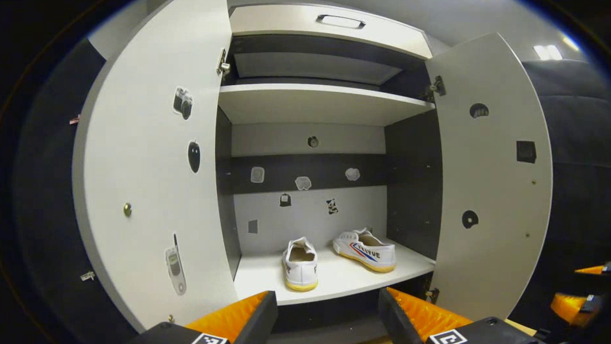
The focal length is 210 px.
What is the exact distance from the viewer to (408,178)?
539mm

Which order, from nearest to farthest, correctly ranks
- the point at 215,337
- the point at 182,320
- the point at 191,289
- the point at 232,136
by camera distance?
the point at 215,337 < the point at 182,320 < the point at 191,289 < the point at 232,136

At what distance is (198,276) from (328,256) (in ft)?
1.379

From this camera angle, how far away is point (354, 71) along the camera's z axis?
0.577m

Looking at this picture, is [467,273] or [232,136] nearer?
[467,273]

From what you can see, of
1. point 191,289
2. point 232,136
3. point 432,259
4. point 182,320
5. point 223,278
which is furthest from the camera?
point 232,136

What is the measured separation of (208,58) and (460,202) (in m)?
0.539

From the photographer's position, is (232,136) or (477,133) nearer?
(477,133)

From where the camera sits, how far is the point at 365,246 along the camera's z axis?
437 millimetres

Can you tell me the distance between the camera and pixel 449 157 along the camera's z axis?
0.380 m

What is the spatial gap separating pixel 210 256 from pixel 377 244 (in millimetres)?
380

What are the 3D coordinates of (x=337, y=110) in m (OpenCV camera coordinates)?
(0.081, -0.188, 0.529)

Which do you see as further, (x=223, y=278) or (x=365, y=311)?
(x=365, y=311)

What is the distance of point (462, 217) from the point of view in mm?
332

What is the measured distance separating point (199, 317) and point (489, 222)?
0.473 metres

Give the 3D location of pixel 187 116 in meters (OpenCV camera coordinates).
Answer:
(-0.131, -0.073, 0.198)

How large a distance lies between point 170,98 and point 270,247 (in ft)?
1.798

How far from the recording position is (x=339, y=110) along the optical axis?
0.524 metres

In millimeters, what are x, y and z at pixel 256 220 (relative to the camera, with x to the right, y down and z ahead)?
(-147, 158, 583)

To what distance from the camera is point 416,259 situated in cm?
42.8

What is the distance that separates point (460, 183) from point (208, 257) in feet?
1.573

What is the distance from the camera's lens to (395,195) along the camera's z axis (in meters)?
0.599

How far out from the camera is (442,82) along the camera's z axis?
1.220 ft
